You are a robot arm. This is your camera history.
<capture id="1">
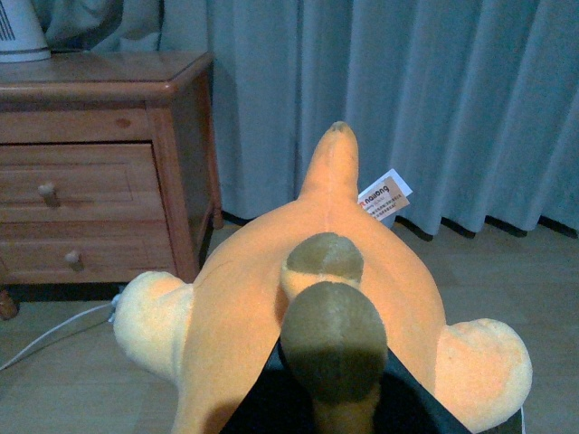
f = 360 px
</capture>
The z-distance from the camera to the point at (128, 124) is 23.0 inches.
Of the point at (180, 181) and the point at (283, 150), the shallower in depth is the point at (180, 181).
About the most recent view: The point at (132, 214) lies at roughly 26.5 inches from the camera.
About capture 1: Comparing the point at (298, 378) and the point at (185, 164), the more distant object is the point at (185, 164).
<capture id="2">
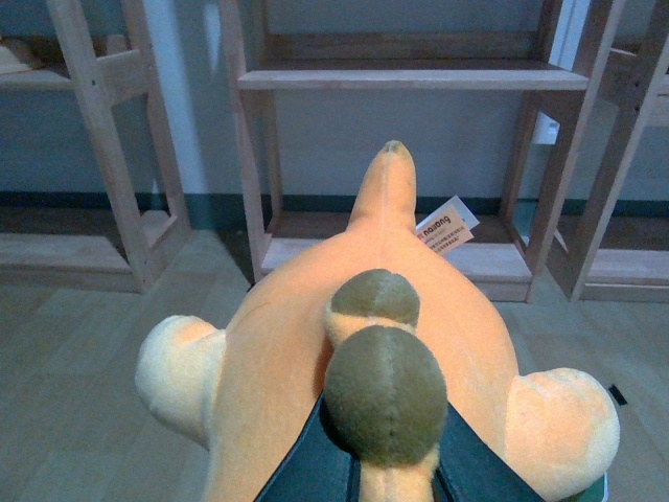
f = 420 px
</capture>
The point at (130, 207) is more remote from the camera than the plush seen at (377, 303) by 33.9 inches.
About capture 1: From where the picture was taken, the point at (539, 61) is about 33.2 inches away.
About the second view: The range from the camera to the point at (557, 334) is 34.1 inches.
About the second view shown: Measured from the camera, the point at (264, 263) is 40.2 inches away.
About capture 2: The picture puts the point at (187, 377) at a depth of 6.4 inches.
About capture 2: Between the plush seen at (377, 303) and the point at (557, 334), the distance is 36.1 inches.
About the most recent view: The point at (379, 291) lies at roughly 3.5 inches from the camera.
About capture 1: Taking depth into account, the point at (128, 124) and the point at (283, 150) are 19.4 inches apart.
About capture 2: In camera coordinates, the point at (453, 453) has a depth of 2.6 inches.
